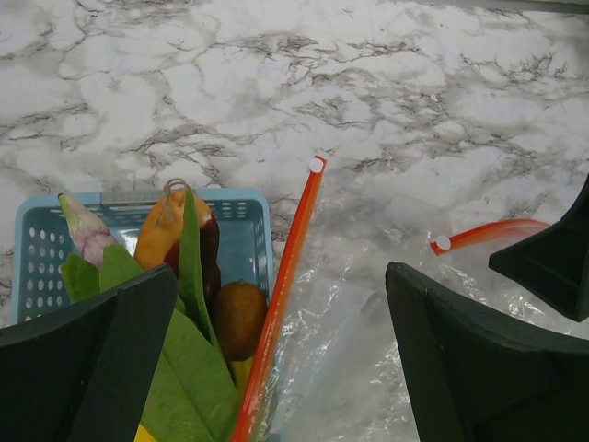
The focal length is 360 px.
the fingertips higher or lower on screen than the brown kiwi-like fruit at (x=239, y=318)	higher
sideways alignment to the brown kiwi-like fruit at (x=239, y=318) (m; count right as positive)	-0.040
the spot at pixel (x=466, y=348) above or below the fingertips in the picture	below
